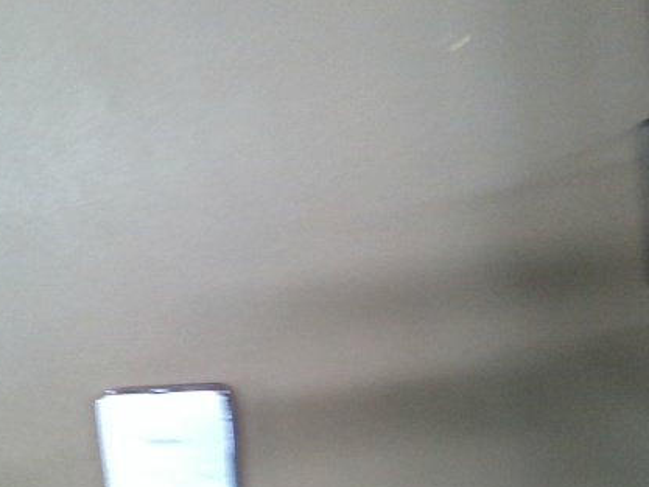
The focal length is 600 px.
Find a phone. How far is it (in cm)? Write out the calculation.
Pixel: (165, 434)
Edge pixels: (102, 461), (235, 454)
Span in the image = √((235 - 102)² + (461 - 454)²) = 133 px
True span ≈ 8.0 cm
Distance = focal length · true span / span in the image = 600 · 8.0 / 133 = 36.1 cm
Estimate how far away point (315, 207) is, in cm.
33.4
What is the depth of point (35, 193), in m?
0.337
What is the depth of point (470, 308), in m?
0.340
